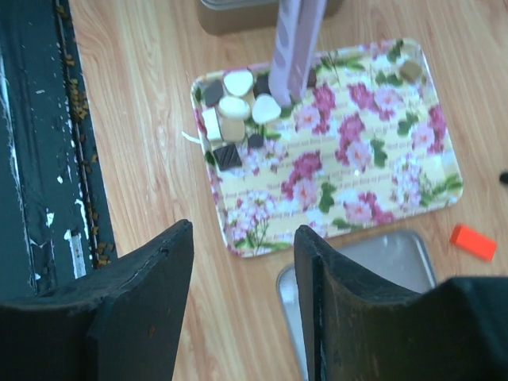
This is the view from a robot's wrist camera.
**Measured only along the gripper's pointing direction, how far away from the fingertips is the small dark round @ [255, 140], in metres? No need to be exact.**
roughly 0.21 metres

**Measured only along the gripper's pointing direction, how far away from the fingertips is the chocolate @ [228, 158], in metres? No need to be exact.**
roughly 0.19 metres

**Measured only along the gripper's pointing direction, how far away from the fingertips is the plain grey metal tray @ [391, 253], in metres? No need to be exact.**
roughly 0.12 metres

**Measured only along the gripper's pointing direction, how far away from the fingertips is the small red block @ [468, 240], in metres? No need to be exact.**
roughly 0.13 metres

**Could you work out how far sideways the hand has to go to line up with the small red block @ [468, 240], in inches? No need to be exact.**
right: 10 inches

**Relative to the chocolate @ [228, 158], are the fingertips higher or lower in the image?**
lower

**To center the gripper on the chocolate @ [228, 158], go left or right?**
left

